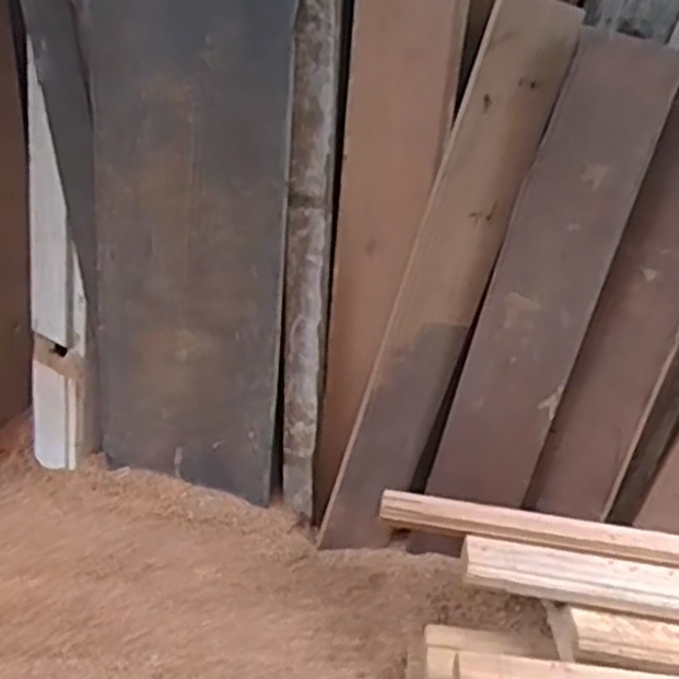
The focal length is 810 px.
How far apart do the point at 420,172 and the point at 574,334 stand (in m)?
0.285

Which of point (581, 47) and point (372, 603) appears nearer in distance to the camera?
point (581, 47)

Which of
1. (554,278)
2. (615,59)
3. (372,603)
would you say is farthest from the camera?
(372,603)

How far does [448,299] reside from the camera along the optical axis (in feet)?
3.493

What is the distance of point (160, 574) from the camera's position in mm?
1196

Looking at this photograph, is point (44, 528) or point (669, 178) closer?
point (669, 178)

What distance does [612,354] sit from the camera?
3.386 feet

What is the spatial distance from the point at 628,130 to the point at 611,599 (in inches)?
22.26

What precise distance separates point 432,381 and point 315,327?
179mm

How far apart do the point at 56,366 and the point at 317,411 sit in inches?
16.99

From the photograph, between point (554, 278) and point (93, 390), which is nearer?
point (554, 278)

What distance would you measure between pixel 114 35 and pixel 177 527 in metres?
0.699

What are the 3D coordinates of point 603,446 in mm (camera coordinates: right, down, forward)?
(352, 143, 1070)

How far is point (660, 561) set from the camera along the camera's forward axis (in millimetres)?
1027

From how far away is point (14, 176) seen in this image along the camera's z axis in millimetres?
1250

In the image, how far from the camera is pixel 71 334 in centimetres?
124.6

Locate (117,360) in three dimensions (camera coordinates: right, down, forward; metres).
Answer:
(-0.333, 0.031, 1.220)

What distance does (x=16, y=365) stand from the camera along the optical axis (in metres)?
1.345

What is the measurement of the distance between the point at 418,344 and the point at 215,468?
0.386 metres

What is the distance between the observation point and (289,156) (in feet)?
3.342

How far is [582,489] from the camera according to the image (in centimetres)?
109.5

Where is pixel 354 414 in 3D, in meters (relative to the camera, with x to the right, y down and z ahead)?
(0.022, 0.108, 1.149)

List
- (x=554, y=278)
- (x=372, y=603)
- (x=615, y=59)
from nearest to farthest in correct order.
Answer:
(x=615, y=59) < (x=554, y=278) < (x=372, y=603)
